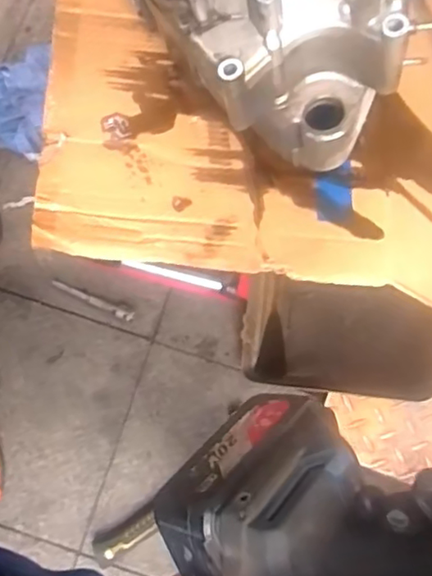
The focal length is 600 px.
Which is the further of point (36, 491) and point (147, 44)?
point (36, 491)

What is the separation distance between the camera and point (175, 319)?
2.833 feet

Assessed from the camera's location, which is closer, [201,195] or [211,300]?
[201,195]

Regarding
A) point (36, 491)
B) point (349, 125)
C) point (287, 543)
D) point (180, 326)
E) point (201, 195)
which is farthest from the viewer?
point (180, 326)

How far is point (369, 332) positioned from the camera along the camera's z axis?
2.693ft

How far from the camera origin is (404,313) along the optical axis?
2.662 ft

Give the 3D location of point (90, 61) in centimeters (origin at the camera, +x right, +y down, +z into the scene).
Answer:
(-11.9, -21.2, 56.6)

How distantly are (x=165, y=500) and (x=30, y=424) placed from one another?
1.771 feet

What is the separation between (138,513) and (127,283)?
31.8cm

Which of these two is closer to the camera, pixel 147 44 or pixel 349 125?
pixel 349 125

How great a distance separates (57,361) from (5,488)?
0.182m

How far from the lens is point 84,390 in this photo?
2.694 feet

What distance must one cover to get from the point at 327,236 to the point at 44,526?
1.727ft

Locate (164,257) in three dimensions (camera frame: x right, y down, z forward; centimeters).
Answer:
(-4.6, -2.6, 52.1)

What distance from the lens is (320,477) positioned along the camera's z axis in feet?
0.955

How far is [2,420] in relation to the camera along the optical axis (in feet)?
2.575

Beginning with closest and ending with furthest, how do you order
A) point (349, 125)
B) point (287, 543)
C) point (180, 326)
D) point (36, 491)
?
point (287, 543)
point (349, 125)
point (36, 491)
point (180, 326)

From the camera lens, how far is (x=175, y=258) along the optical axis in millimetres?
522

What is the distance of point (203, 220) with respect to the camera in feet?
1.762

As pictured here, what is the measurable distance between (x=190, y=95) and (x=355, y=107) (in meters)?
0.164

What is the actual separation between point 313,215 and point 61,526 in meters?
0.520

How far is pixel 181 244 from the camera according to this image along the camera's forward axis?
52.5cm

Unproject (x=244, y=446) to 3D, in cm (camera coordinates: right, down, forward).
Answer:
(1.5, 8.7, 32.6)
